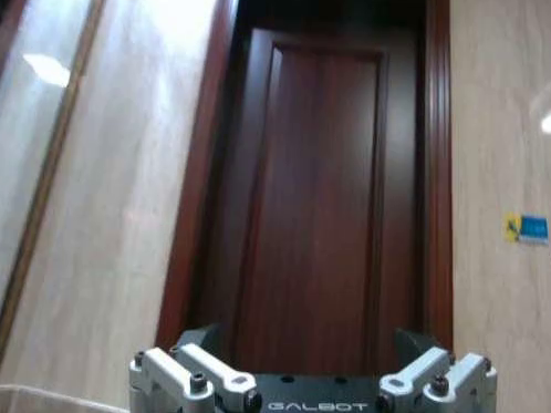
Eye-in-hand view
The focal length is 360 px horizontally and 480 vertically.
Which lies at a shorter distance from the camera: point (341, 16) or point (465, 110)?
point (465, 110)
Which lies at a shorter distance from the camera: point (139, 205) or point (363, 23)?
point (139, 205)
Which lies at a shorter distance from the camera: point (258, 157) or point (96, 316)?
point (96, 316)
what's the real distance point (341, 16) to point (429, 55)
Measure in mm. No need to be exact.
339 millimetres
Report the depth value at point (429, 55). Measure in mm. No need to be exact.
1145 millimetres
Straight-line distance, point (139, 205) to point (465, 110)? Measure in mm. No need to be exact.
1018 millimetres
